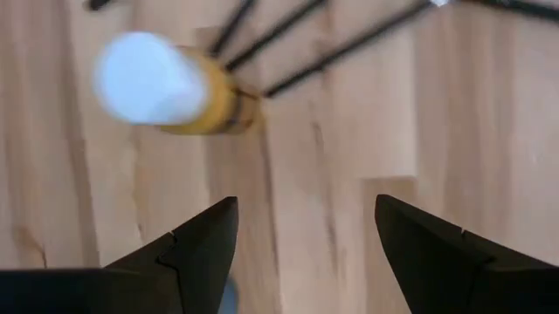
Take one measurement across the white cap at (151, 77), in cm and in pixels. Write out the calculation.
Real span ≈ 2.8 cm
Edges: (151, 33), (151, 124)
Apparent span = 124 − 33 = 91 px
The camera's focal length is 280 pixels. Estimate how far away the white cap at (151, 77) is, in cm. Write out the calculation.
Distance = focal length × real span ÷ apparent span = 280 × 2.8 ÷ 91 = 8.6 cm
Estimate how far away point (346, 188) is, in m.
0.178
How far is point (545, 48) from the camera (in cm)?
15.7
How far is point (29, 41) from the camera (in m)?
0.204
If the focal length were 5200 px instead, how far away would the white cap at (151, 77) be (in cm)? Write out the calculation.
Distance = focal length × real span ÷ apparent span = 5200 × 2.8 ÷ 91 = 160.0 cm
